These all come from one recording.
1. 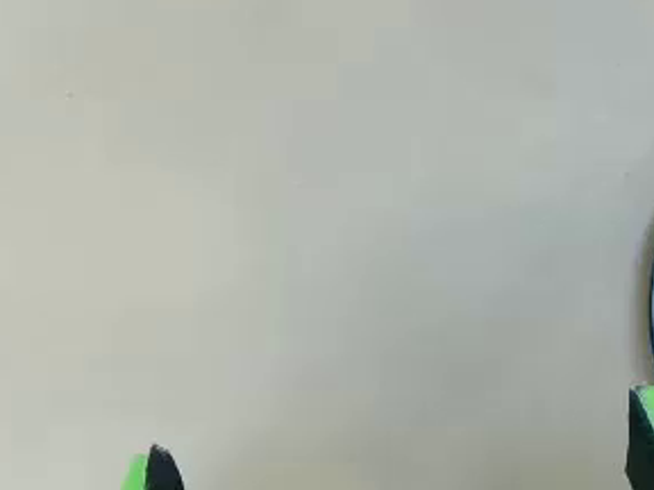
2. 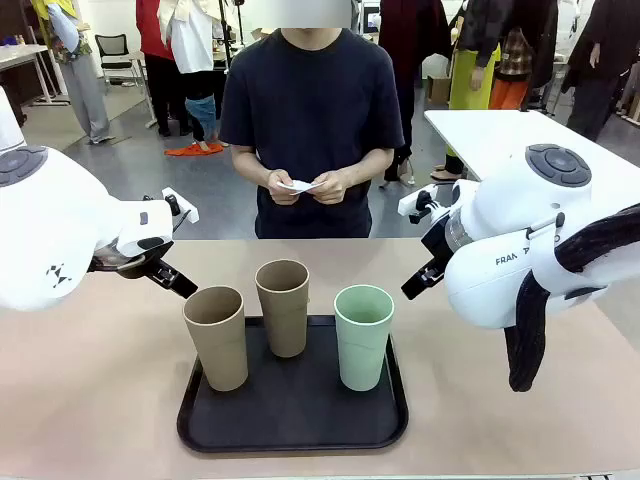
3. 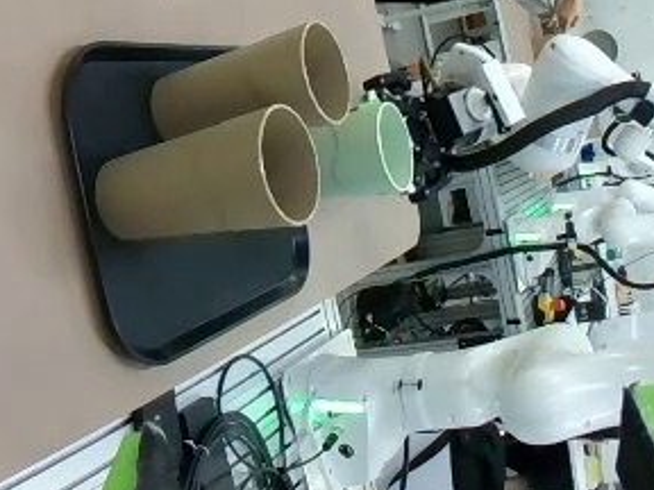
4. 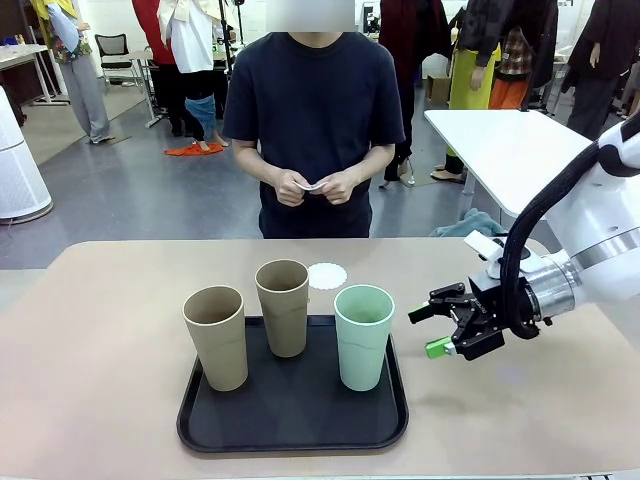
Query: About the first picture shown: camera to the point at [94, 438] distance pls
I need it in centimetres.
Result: 26.5 cm
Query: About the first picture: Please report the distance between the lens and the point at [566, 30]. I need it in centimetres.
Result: 24.0 cm
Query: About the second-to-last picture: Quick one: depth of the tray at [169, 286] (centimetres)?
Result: 68.6 cm
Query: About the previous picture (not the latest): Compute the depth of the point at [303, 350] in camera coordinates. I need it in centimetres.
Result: 119.4 cm
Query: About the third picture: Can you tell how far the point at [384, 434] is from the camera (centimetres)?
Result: 115.7 cm
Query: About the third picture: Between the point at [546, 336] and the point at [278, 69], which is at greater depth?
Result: The point at [546, 336]
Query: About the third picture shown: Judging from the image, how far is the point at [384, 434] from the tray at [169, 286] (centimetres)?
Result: 57.0 cm
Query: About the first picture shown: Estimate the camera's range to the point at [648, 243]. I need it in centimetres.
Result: 23.2 cm
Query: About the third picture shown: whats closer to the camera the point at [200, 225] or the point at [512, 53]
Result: The point at [200, 225]
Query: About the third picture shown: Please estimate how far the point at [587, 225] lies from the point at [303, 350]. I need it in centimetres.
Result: 167.3 cm
